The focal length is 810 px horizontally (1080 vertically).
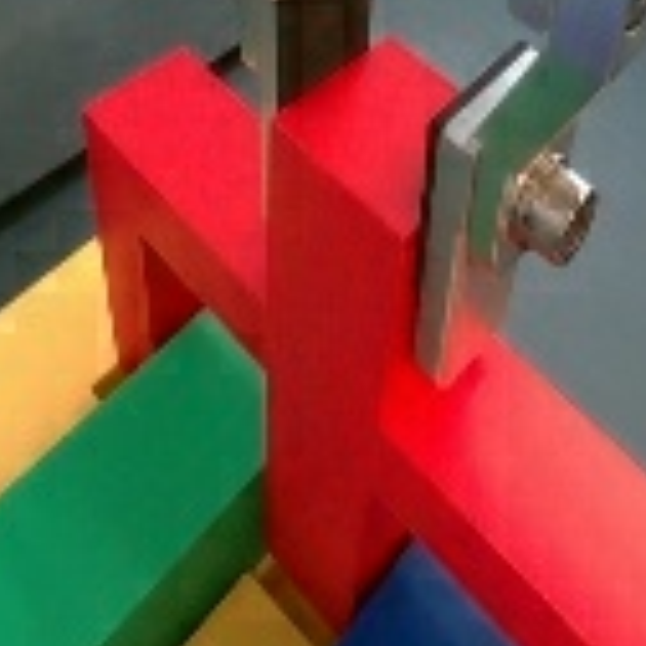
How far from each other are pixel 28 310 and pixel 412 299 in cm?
14.9

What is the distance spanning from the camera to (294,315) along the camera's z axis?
153mm

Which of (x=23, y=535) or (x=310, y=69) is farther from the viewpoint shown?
(x=23, y=535)

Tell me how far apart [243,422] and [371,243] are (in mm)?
78

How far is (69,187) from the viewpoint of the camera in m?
0.349

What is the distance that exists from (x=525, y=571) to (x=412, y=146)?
56 mm

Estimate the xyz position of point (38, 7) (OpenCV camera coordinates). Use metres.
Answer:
(-0.116, -0.096, 0.338)

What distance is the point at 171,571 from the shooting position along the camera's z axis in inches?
6.81

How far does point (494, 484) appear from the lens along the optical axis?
0.458 ft

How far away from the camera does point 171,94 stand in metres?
0.194

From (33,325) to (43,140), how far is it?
0.391ft

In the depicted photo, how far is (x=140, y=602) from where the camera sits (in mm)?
168

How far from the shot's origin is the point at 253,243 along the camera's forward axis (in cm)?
17.0

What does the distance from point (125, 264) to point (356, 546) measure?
0.270 feet

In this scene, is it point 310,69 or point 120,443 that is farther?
point 120,443

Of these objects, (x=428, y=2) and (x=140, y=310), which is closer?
(x=140, y=310)

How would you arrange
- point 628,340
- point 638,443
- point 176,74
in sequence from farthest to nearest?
point 628,340
point 638,443
point 176,74

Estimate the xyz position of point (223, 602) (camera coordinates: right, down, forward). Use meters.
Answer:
(-0.025, 0.053, 0.198)

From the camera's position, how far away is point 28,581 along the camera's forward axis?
0.547 ft

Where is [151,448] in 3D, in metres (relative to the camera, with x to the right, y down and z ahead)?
(-0.040, 0.022, 0.188)

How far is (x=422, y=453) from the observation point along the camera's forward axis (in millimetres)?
141

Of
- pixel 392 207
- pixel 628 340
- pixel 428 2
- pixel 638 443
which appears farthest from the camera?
pixel 428 2
